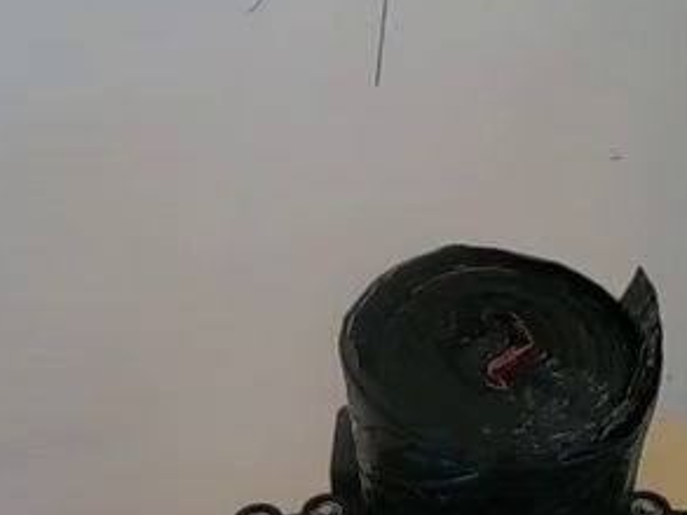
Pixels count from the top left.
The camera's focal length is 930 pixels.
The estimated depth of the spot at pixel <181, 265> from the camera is 460 mm.
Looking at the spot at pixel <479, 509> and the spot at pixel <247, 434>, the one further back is the spot at pixel <247, 434>.
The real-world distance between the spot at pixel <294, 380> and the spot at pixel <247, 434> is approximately 39 mm.
